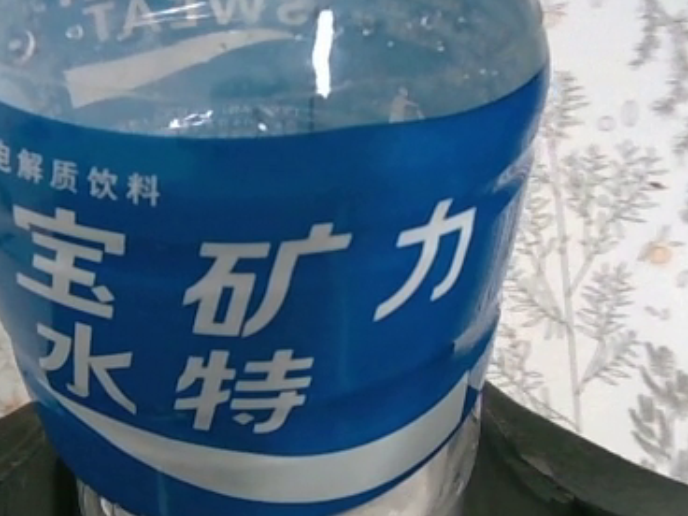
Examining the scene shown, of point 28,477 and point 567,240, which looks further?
point 567,240

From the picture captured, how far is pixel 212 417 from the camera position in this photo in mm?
63

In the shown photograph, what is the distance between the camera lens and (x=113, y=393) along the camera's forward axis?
65 millimetres

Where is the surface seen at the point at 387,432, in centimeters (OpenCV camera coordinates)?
(0.4, 1.7, 7.1)

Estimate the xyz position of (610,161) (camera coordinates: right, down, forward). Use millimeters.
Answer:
(118, -43, 338)

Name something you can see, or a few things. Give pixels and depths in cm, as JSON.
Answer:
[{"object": "labelled bottle", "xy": [247, 285], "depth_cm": 5.7}]

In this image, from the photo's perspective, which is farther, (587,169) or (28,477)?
(587,169)

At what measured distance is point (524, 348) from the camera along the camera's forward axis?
13.06 inches

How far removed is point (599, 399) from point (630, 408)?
1.3 cm

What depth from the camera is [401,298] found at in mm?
64

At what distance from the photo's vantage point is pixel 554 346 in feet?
1.085

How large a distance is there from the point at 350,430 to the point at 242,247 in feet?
0.072

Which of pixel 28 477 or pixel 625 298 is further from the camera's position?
pixel 625 298

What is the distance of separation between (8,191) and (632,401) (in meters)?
0.314

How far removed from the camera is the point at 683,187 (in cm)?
33.4

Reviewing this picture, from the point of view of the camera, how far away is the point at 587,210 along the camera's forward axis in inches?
13.24

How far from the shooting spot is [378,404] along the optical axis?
68 mm
